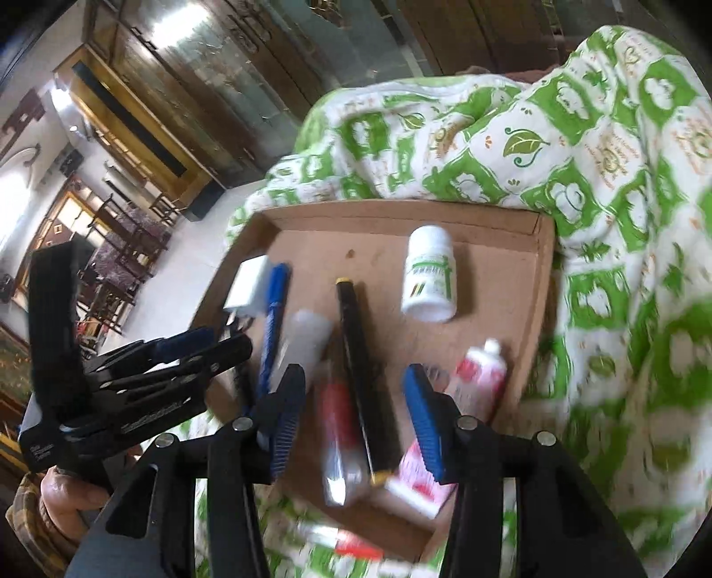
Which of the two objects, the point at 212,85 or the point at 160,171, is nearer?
the point at 212,85

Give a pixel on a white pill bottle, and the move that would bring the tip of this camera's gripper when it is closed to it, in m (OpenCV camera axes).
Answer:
[430, 276], offset (0.044, -0.051, 0.035)

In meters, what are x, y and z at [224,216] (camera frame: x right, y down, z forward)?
(-1.092, -0.690, 2.000)

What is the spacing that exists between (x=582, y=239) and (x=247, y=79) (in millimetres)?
1659

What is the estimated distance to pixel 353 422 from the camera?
17.0cm

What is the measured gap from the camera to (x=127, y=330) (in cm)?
224.2

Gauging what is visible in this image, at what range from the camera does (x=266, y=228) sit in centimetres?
33.1

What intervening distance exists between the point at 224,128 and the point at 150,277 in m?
1.94

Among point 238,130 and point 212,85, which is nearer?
point 212,85

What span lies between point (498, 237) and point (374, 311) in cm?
11.2

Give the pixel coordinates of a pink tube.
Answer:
(483, 374)

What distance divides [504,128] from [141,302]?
128.81 inches

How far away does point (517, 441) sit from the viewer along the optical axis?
6.8 cm

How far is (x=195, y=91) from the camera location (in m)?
1.21

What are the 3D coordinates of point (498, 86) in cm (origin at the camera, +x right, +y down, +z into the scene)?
(10.3, -15.6, 13.3)

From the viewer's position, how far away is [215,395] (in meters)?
0.24

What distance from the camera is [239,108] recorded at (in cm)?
128.7

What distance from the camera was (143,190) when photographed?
2395 millimetres

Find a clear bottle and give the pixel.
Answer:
(307, 343)

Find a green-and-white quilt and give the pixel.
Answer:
[623,178]

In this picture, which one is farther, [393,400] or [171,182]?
[171,182]
